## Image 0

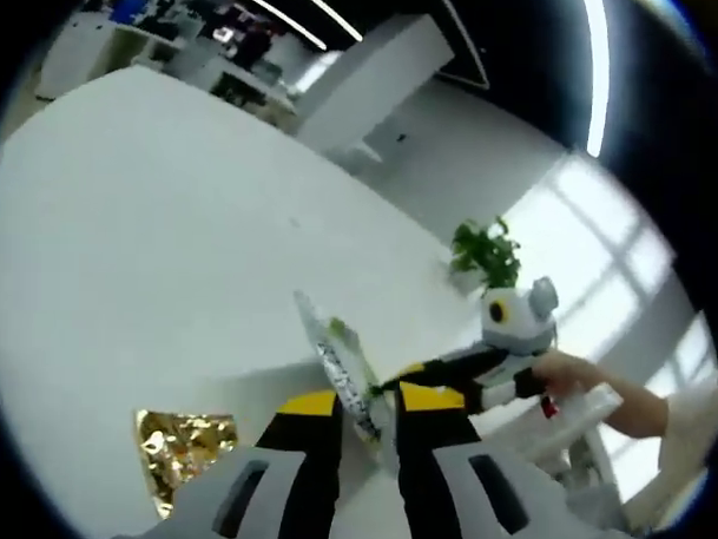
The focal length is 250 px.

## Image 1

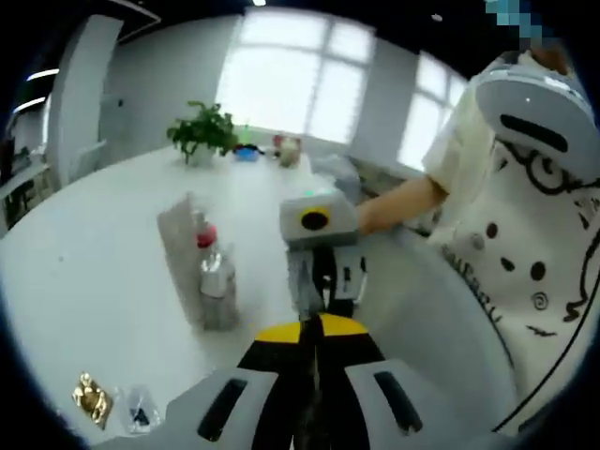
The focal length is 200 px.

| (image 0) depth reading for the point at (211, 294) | 7.0 inches |
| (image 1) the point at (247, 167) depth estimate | 40.5 inches |
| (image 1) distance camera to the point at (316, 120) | 85.5 inches |
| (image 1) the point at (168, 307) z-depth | 9.3 inches |
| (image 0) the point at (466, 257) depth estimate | 36.7 inches |
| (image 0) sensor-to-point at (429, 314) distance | 19.8 inches |
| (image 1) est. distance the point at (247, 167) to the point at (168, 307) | 36.0 inches |
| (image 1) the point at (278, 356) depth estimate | 2.6 inches |
